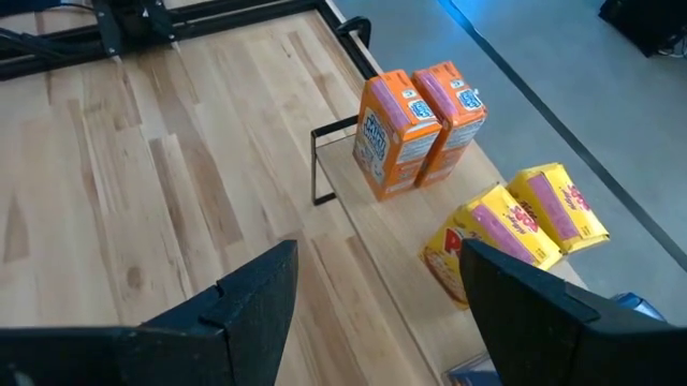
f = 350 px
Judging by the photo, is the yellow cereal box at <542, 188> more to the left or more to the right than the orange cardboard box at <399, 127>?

right

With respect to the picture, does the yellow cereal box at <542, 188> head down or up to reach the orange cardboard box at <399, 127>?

up

